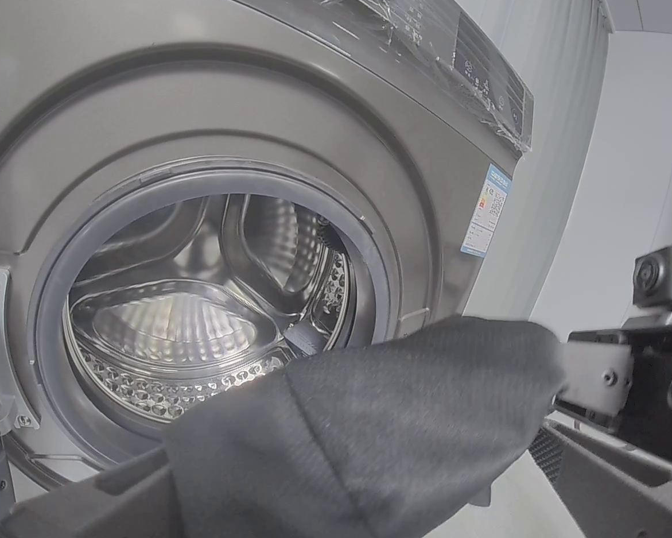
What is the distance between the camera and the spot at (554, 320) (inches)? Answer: 76.0
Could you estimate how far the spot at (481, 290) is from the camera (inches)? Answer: 59.2
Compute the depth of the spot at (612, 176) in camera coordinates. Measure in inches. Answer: 62.8
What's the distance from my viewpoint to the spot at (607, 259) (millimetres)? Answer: 1644
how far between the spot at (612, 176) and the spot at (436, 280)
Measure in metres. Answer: 2.403
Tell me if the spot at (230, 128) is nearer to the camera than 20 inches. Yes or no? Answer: Yes
